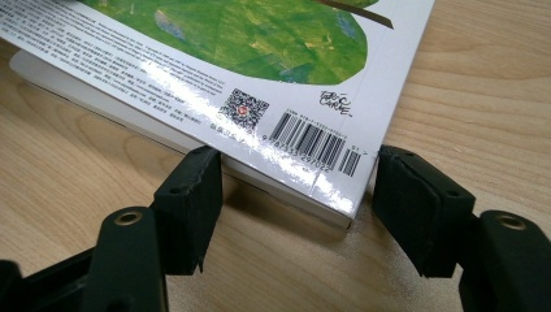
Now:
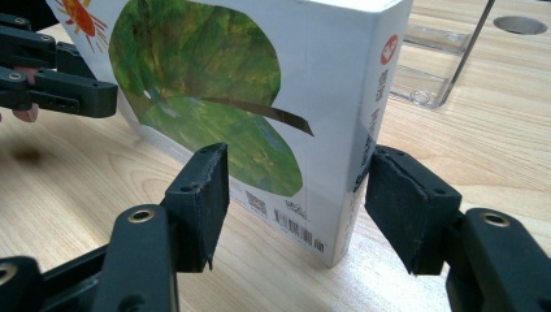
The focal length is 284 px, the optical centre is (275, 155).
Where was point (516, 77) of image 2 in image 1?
out of view
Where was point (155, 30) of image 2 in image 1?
out of view
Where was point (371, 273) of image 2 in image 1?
hidden
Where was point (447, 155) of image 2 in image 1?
[496, 42]
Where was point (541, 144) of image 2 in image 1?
out of view
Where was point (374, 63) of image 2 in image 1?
out of view
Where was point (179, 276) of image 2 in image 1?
hidden
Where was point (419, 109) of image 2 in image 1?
out of view
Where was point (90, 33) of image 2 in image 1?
out of view
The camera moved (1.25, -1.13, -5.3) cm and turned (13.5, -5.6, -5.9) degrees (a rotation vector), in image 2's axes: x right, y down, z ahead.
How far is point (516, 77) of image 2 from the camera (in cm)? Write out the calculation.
In image 1: out of view, so can't triangulate
Depth by eye ≈ 24.7 cm
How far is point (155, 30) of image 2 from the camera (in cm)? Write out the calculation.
In image 1: out of view, so can't triangulate
Depth by eye ≈ 10.0 cm
